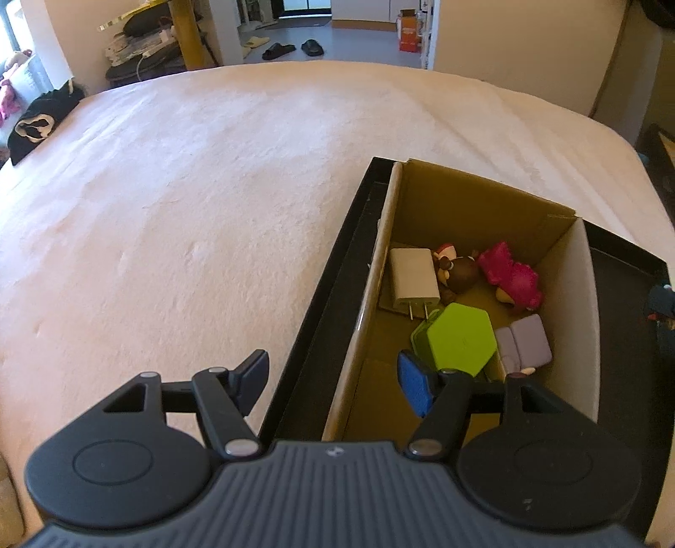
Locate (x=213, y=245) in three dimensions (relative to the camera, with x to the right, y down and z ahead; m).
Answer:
(-0.128, -0.037, 0.315)

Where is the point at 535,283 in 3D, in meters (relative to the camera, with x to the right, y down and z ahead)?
(0.169, 0.003, 0.223)

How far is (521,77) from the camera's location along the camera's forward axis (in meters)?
1.14

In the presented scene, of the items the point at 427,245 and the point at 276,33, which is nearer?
the point at 427,245

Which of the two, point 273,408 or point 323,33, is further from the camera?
point 323,33

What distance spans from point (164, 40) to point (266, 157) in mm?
1361

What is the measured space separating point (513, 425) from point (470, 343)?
14.2 cm

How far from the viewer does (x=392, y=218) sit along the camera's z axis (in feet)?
0.65

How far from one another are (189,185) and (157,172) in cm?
8.5

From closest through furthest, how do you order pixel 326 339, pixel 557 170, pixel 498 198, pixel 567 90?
pixel 498 198 < pixel 326 339 < pixel 557 170 < pixel 567 90

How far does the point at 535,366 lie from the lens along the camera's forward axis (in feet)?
0.62

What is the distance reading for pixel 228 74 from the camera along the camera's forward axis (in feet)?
1.90

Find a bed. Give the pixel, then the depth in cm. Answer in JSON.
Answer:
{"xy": [176, 202], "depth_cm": 35.8}

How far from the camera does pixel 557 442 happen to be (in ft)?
0.17

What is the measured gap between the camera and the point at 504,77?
3.871 ft

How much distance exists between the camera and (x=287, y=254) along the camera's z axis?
0.993ft

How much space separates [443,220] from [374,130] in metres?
0.24

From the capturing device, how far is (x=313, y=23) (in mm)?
2198
